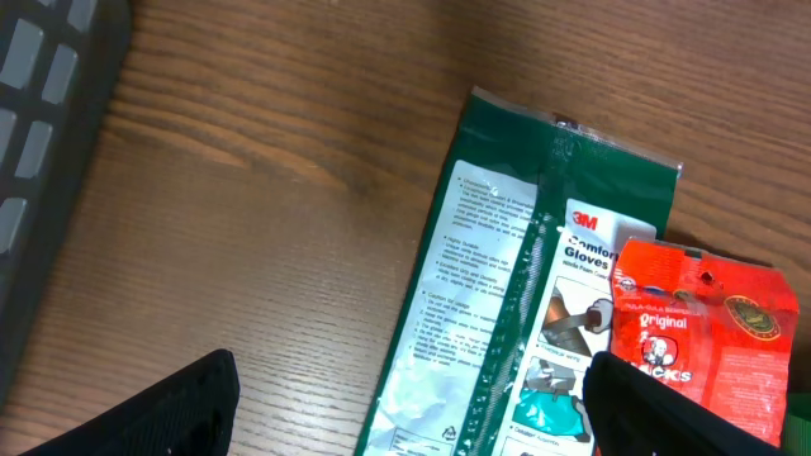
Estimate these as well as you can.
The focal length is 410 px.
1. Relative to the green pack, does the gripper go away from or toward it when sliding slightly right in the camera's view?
toward
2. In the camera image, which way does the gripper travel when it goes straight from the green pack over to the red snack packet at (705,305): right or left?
right
